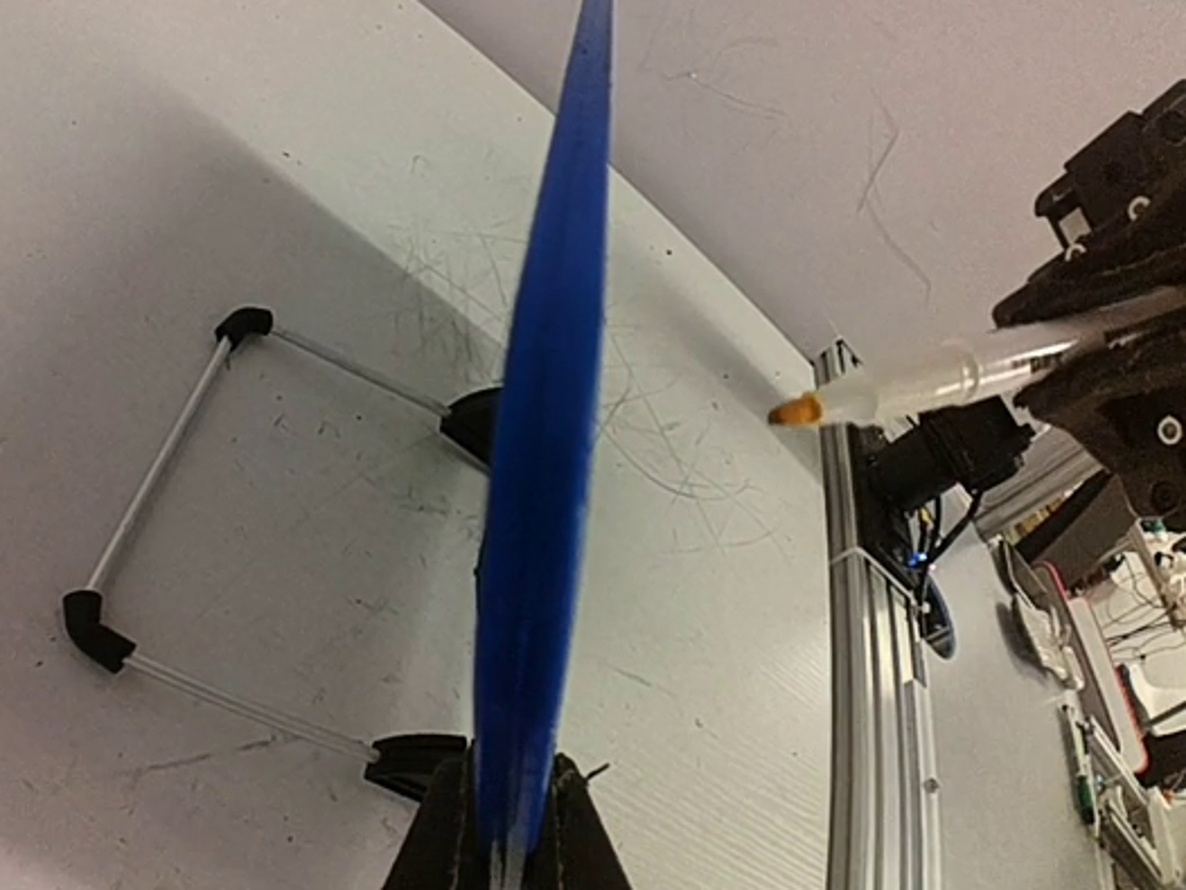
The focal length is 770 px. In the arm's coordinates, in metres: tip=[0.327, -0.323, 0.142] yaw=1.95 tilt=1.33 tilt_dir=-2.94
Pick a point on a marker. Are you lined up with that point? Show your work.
Marker: pixel (975, 368)
Going straight down, the gripper lands at: (213, 884)
Error right in the picture ≈ 0.031 m
Error up in the picture ≈ 0.039 m
Picture right, in the arm's axes = (cos(yaw), sin(yaw)) = (cos(1.95), sin(1.95)) = (-0.370, 0.929)
Picture up, in the arm's axes = (-sin(yaw), cos(yaw)) = (-0.929, -0.370)
Move = error right × picture right + error up × picture up = 0.031 × (-0.370, 0.929) + 0.039 × (-0.929, -0.370) = (-0.048, 0.014) m
Target = tip + move = (0.327, -0.323) + (-0.048, 0.014) = (0.279, -0.309) m
Length of the move = √((-0.048)² + 0.014²) = 0.050 m
Lined up (within 0.02 m)? 0.050 ≥ 0.02, so no
